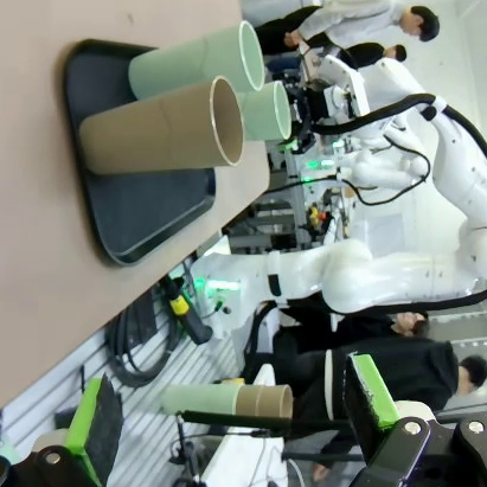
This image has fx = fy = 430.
Would turning the camera to the right make the tray at column 135, row 210 drift toward the edge of the frame?
Yes.
If the tray at column 135, row 210 were slid straight up to the top edge of the photo, would it still be in the left half?
Yes.
